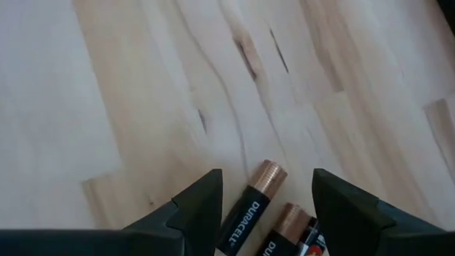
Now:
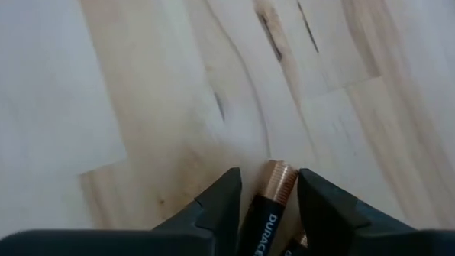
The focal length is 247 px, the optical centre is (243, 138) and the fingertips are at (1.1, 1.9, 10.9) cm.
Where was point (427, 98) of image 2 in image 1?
[386, 109]
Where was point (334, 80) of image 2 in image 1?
[302, 95]
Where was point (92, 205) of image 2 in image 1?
[93, 207]
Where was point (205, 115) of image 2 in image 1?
[190, 128]
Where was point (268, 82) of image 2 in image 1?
[244, 99]
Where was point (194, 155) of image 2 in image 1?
[179, 163]
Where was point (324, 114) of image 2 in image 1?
[293, 124]
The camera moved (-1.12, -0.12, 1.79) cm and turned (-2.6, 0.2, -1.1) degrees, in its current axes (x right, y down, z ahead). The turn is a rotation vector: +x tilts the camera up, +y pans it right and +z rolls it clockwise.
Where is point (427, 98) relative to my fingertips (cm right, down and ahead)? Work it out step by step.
In image 1: (386, 109)
Lens distortion: small
With the camera's turn undone = (386, 109) rotated by (2.6, -0.2, 1.1) degrees = (386, 100)
Parallax in x = 386 − 427 = -41 px
Pixels from centre = 386 − 243 = 143 px
Depth = (focal length × move right − pixels from centre × move ahead) / parallax = (247 × (-1.12) − 143 × 1.79) / (-41) = (-276.64 − 255.97) / (-41) = -532.61 / (-41) = 13.0 cm
Right of the camera = (x − centre x) × depth / focal length = (427 − 243) × 13.0 / 247 = 9.7 cm
Down from the camera = (y − centre y) × depth / focal length = (98 − 138) × 13.0 / 247 = -2.1 cm
From the fingertips = (right, down, depth) − fingertips = (9.7, -2.1, 13.0) − (1.1, 1.9, 10.9) = (8.6, -4.0, 2.1) cm
Between the fingers? no
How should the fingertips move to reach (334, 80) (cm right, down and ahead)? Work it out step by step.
In image 1: (302, 95)
Lens distortion: small
With the camera's turn undone = (302, 95) rotated by (2.6, -0.2, 1.1) degrees = (303, 85)
Parallax in x = 303 − 334 = -31 px
Pixels from centre = 303 − 243 = 60 px
Depth = (focal length × move right − pixels from centre × move ahead) / parallax = (247 × (-1.12) − 60 × 1.79) / (-31) = (-276.64 − 107.4) / (-31) = -384.04 / (-31) = 12.4 cm
Right of the camera = (x − centre x) × depth / focal length = (334 − 243) × 12.4 / 247 = 4.6 cm
Down from the camera = (y − centre y) × depth / focal length = (80 − 138) × 12.4 / 247 = -2.9 cm
From the fingertips = (right, down, depth) − fingertips = (4.6, -2.9, 12.4) − (1.1, 1.9, 10.9) = (3.5, -4.8, 1.5) cm
Between the fingers? no
